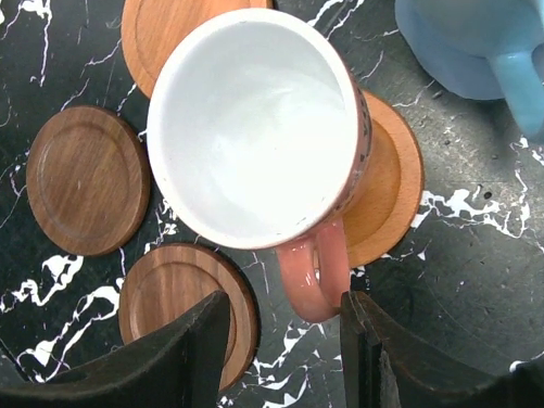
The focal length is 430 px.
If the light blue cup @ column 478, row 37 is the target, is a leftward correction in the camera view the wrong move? yes
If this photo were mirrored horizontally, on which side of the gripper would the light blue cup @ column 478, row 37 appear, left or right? left
